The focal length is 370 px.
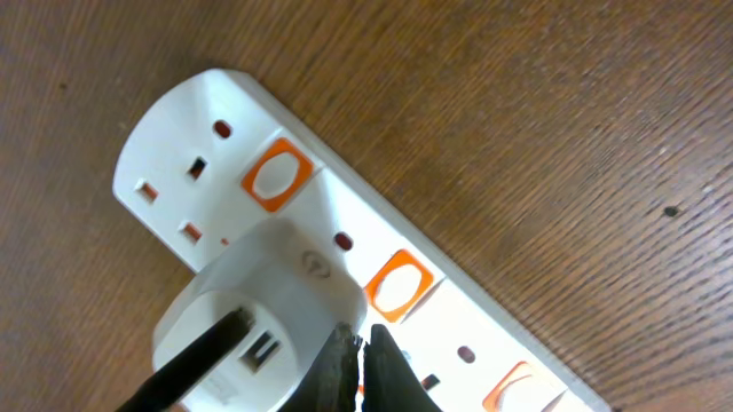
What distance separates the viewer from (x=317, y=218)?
4.94 inches

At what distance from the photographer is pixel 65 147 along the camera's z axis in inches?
7.11

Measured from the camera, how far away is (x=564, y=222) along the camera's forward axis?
0.428 ft

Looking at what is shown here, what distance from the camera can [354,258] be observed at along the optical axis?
0.411 ft

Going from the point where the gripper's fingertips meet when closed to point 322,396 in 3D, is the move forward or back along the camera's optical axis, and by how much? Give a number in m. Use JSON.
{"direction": "back", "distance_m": 0.036}

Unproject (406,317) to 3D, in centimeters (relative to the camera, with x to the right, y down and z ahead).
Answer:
(1.4, 3.8, 12.6)

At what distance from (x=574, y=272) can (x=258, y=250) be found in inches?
4.33

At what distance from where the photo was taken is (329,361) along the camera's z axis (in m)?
0.07

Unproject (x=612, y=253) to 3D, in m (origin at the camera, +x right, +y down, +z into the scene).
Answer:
(0.087, 0.017, 0.128)

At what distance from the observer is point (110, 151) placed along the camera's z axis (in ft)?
0.57

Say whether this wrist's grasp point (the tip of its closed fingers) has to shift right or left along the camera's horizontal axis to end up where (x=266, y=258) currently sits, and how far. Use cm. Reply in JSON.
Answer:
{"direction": "left", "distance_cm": 2.6}

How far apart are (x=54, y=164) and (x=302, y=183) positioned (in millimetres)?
149

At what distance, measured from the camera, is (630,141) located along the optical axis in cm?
11.9

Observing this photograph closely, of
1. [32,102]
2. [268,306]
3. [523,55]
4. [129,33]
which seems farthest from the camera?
[32,102]

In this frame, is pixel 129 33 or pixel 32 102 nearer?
pixel 129 33

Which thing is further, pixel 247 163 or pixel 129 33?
pixel 129 33

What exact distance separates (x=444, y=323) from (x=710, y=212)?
92mm

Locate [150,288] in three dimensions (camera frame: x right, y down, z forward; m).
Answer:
(-0.108, 0.043, 0.188)

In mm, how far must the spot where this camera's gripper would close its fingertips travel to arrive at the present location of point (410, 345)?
38

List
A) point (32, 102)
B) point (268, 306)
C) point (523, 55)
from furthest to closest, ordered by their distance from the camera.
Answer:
point (32, 102) > point (523, 55) > point (268, 306)

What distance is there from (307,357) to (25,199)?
197mm

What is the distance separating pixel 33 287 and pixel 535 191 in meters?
0.27

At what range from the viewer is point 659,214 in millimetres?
122

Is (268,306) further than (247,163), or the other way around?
(247,163)

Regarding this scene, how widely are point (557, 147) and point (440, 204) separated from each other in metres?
0.04

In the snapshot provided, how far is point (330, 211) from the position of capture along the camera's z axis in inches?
4.91

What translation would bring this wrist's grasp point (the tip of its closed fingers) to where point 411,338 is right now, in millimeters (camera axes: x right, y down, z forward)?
(17, 10, 32)
